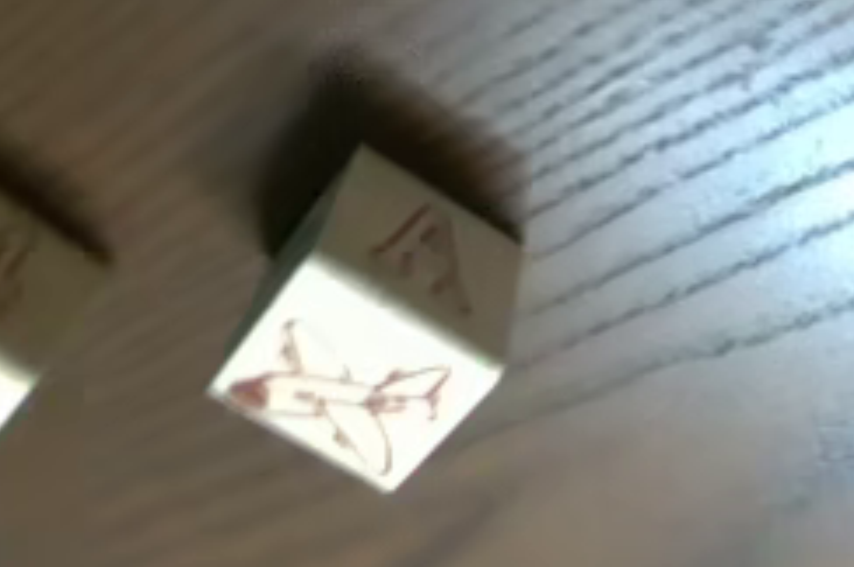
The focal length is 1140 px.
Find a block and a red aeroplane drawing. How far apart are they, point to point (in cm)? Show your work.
Block: at (372, 341), depth ≈ 14.6 cm
Red aeroplane drawing: at (309, 393), depth ≈ 15.2 cm
Gap in the image plane ≈ 1.2 cm
Depth gap = 15.2 - 14.6 = 0.6 cm
Distance = √(gap in the image plane² + depth gap²) = √(1.2² + 0.6²) = 1.3 cm
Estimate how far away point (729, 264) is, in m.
0.169
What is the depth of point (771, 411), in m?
0.182
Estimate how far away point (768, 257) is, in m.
0.168
